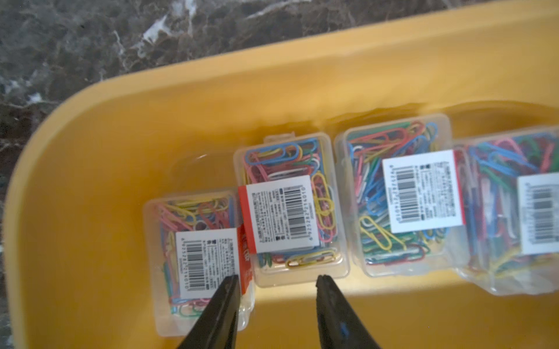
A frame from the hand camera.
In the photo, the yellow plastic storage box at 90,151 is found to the left of the gripper.
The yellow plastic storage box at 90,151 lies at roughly 3 in from the camera.
